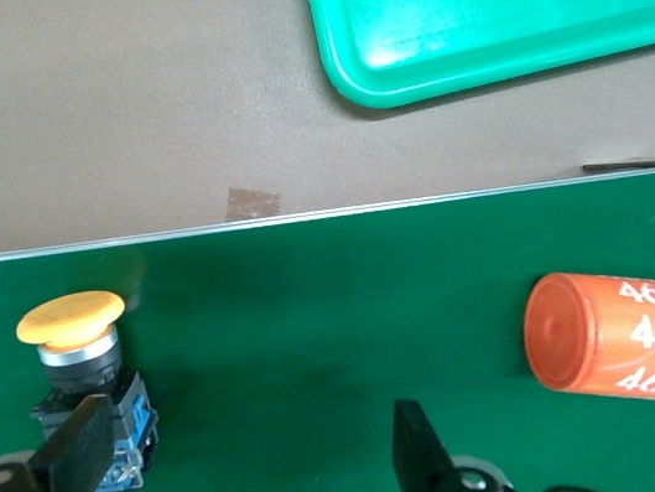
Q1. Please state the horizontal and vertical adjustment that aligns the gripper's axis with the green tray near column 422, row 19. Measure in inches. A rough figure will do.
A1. Aligning the claw with the green tray near column 422, row 19 in the end effector's frame takes 3 inches right and 6 inches up.

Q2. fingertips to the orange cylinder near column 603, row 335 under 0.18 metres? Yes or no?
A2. Yes

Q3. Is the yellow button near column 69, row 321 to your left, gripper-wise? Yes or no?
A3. Yes

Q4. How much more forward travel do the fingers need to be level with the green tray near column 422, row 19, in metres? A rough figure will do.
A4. Roughly 0.11 metres ahead of the tips.

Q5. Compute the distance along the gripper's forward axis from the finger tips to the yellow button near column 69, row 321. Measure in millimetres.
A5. 21 millimetres forward.

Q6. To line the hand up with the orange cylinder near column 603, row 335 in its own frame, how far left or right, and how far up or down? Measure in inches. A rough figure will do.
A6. It's 5 inches right and 1 inch up in the gripper's frame.

